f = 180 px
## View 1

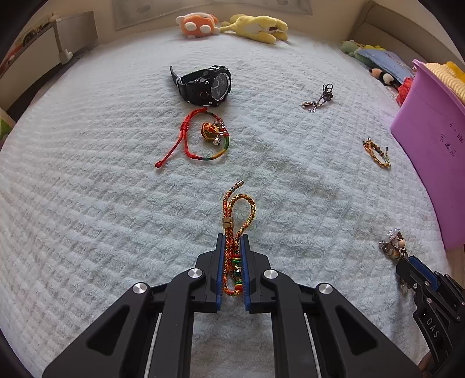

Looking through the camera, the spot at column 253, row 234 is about 131 millimetres away.
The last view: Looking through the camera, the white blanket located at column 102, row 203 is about 130 millimetres away.
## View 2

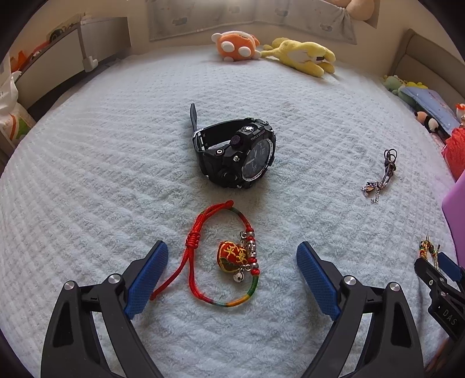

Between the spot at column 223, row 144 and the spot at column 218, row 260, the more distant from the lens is the spot at column 223, row 144.
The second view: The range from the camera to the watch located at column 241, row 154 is 122 millimetres.
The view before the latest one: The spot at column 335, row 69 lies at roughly 389 millimetres from the camera.
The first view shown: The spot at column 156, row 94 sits 208 millimetres from the camera.
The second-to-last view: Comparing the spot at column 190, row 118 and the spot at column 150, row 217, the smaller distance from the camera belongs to the spot at column 150, row 217.
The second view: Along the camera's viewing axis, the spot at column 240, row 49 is 367 millimetres out.
